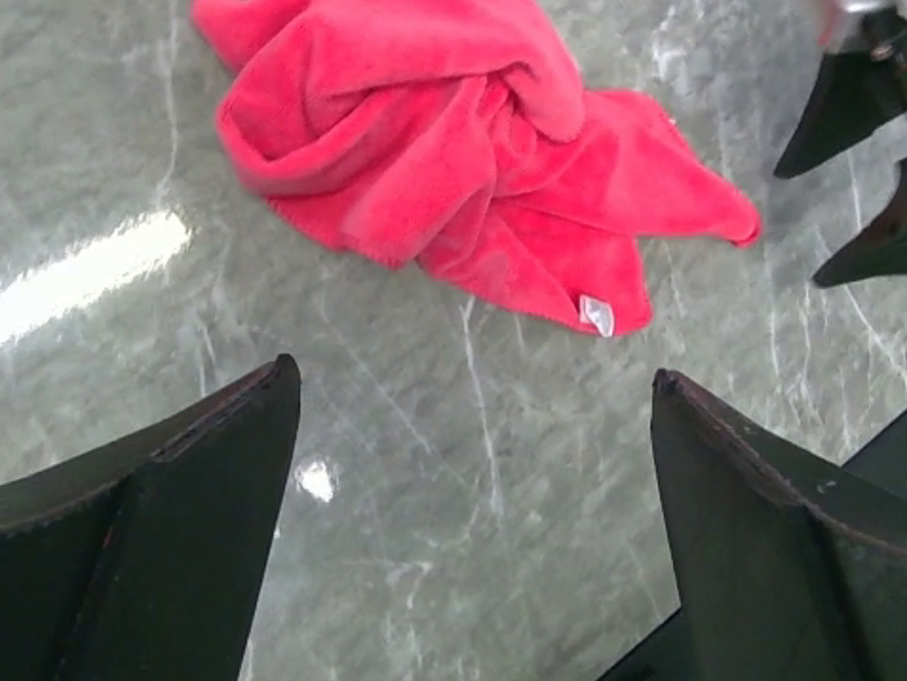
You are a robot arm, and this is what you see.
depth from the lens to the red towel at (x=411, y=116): 0.311 m.
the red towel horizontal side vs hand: Left.
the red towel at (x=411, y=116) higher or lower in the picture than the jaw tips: Higher.
